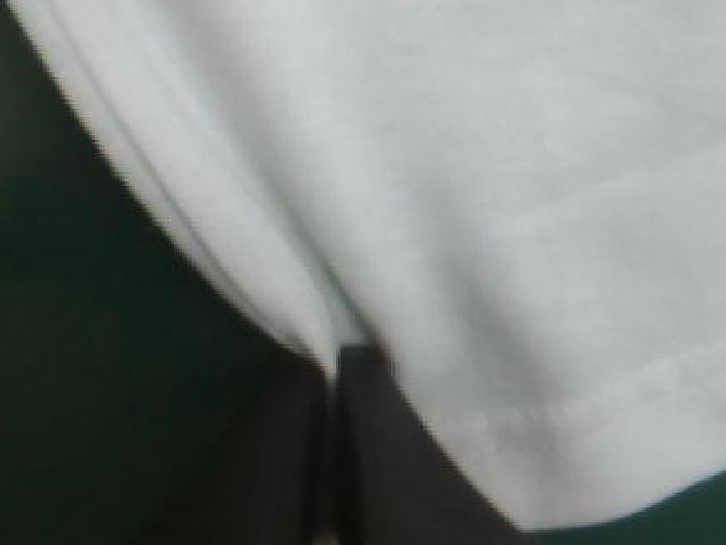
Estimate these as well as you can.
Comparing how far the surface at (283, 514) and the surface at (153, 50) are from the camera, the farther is the surface at (153, 50).
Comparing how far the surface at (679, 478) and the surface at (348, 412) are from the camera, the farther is the surface at (679, 478).
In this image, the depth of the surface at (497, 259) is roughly 117 millimetres.
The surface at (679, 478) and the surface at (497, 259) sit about 46 millimetres from each other.
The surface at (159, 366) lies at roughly 113 millimetres from the camera.
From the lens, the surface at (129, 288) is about 107 millimetres away.
